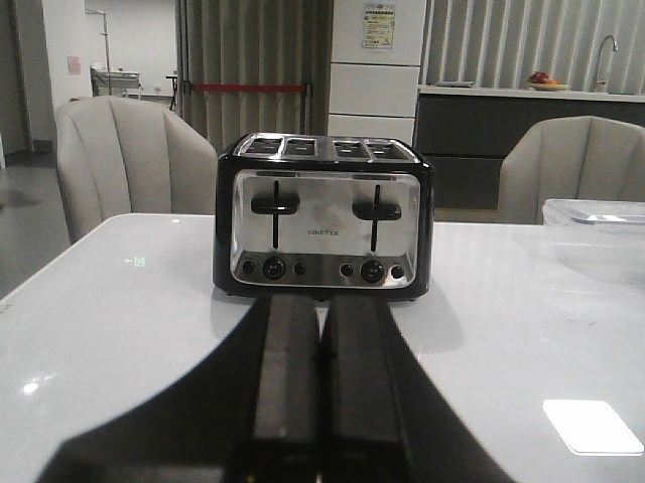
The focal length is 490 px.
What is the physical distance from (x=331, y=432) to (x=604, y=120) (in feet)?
6.509

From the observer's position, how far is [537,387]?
0.455 meters

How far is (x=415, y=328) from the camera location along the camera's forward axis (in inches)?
21.68

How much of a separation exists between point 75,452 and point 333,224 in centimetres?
50.8

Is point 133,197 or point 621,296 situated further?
point 133,197

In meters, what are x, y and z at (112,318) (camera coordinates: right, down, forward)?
(-0.230, 0.108, 0.542)

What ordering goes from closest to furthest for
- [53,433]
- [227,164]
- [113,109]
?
[53,433]
[227,164]
[113,109]

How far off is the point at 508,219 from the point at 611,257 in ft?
3.362

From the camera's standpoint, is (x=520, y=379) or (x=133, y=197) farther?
(x=133, y=197)

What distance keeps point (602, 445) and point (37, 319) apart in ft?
1.791

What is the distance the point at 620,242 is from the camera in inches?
28.90

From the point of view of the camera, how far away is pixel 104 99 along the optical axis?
1.507 meters

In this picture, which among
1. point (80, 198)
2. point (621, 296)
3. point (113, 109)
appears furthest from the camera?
point (113, 109)

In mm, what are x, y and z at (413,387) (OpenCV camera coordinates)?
(15, 27, 80)

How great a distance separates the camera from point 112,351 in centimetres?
47.9

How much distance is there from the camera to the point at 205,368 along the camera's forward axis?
0.270ft

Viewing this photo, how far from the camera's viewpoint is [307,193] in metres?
0.554

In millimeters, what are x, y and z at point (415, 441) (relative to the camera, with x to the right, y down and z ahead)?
(13, 30, 68)

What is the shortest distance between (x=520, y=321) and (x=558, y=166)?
53.88 inches

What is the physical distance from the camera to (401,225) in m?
0.566

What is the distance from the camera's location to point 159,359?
470mm

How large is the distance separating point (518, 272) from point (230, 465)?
732mm

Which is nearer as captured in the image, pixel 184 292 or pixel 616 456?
pixel 616 456
